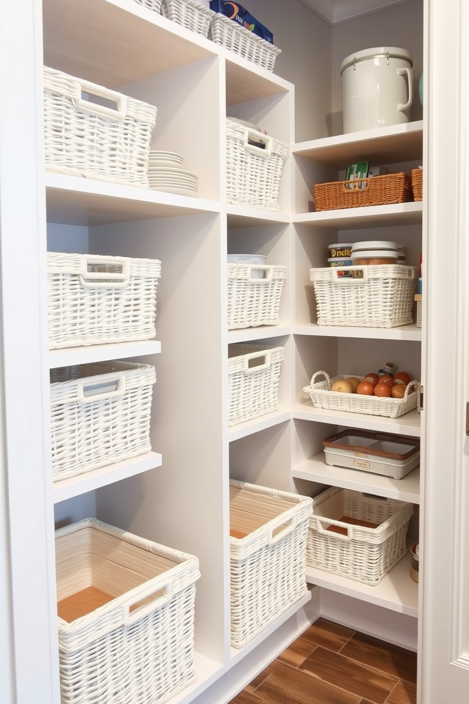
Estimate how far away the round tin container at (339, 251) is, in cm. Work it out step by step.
Endpoints: (328, 250), (351, 249)
Physical size ≈ 8.1 cm
Apparent size = √((351 − 328)² + (250 − 249)²) = 23 px
Focal length ≈ 590 px
Distance from the camera = focal length × physical size ÷ apparent size = 590 × 8.1 ÷ 23 = 207.8 cm
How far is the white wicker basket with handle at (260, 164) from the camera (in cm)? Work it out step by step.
Endpoints: (244, 121), (244, 206)
Physical size ≈ 25.3 cm
Apparent size = 206 − 121 = 85 px
Distance from the camera = focal length × physical size ÷ apparent size = 590 × 25.3 ÷ 85 = 175.6 cm
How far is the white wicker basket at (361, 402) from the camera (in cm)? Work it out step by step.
Endpoints: (303, 388), (418, 400)
Physical size ≈ 37.8 cm
Apparent size = √((418 − 303)² + (400 − 388)²) = 116 px
Distance from the camera = focal length × physical size ÷ apparent size = 590 × 37.8 ÷ 116 = 192.3 cm
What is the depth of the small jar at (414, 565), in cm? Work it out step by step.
Endpoints: (415, 543), (415, 582)
Physical size ≈ 12.6 cm
Apparent size = 582 − 543 = 39 px
Distance from the camera = focal length × physical size ÷ apparent size = 590 × 12.6 ÷ 39 = 190.6 cm
